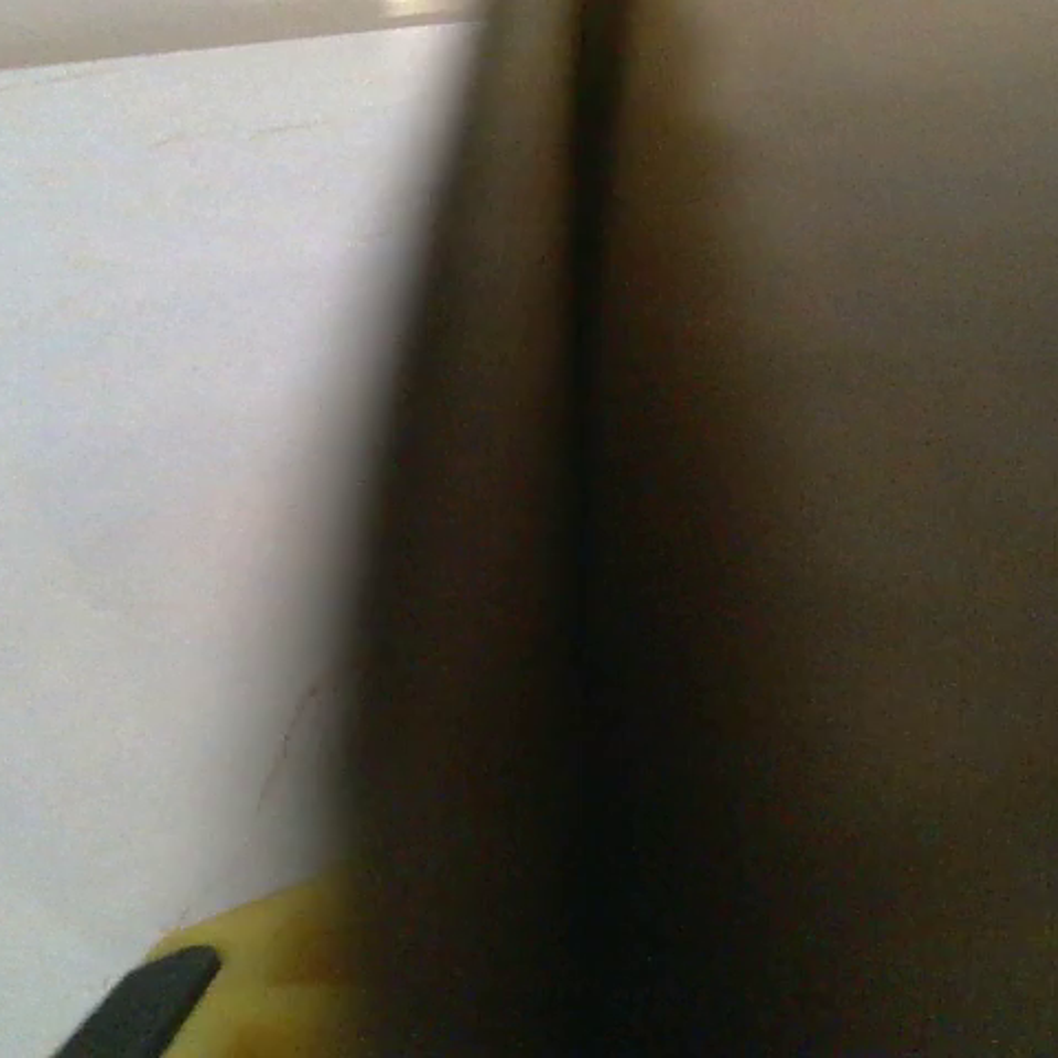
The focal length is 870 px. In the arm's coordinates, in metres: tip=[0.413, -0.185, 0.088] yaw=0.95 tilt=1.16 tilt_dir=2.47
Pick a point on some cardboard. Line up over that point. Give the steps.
Cardboard: at (887, 554)
Going straight down, the gripper lands at: (503, 1003)
Error right in the picture ~ 0.096 m
Error up in the picture ~ 0.103 m
Picture right, in the arm's axes = (cos(yaw), sin(yaw)) = (cos(0.95), sin(0.95)) = (0.582, 0.813)
Picture up, in the arm's axes = (-sin(yaw), cos(yaw)) = (-0.813, 0.582)
Move = error right * picture right + error up * picture up = 0.096 * (0.582, 0.813) + 0.103 * (-0.813, 0.582) = (-0.028, 0.138) m
Target = tip + move = (0.413, -0.185) + (-0.028, 0.138) = (0.385, -0.047) m
Distance to move = sqrt((-0.028)**2 + 0.138**2) = 0.141 m
Already lined up (within 0.02 m)? 0.141 >= 0.02, so no
